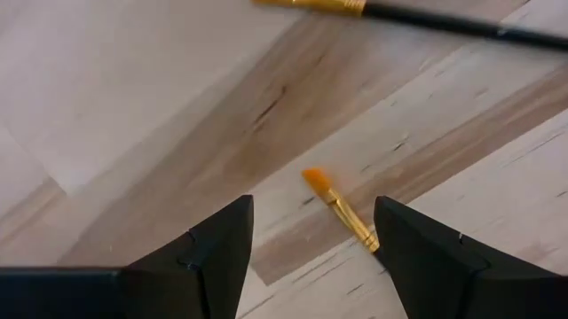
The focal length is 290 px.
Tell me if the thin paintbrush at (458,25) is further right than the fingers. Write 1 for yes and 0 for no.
1
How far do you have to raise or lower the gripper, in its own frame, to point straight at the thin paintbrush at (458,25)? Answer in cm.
6.8 cm up
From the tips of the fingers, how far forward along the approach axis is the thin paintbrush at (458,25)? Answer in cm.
~2.8 cm
